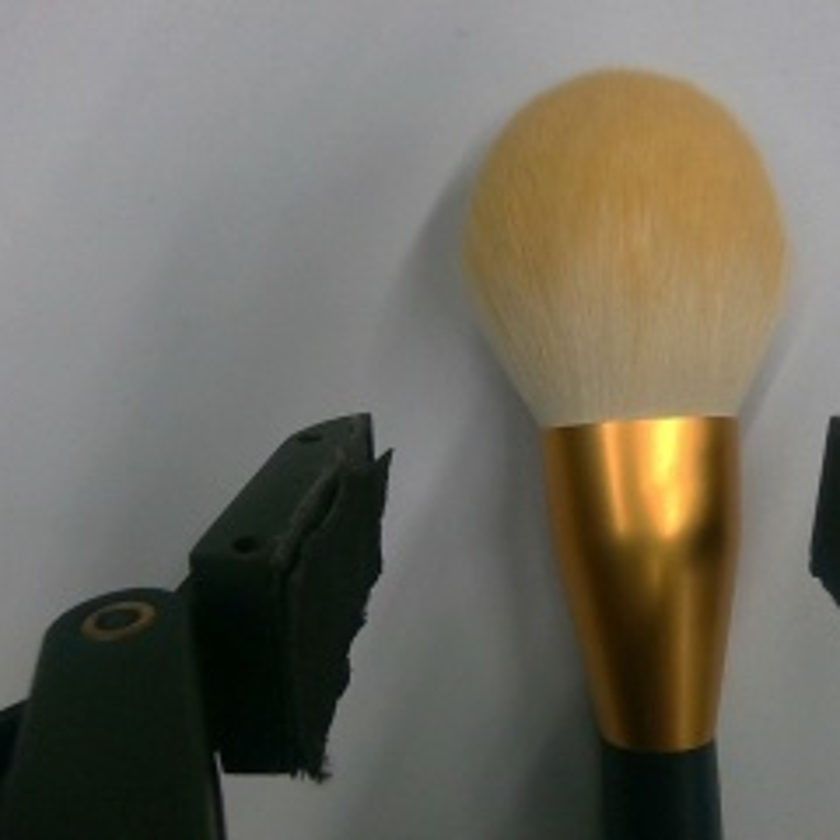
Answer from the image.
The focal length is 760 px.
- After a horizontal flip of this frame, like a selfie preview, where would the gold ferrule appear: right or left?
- Left.
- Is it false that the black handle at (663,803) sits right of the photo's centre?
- No.
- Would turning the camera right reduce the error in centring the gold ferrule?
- Yes.
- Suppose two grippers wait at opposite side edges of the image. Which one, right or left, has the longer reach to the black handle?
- Left.
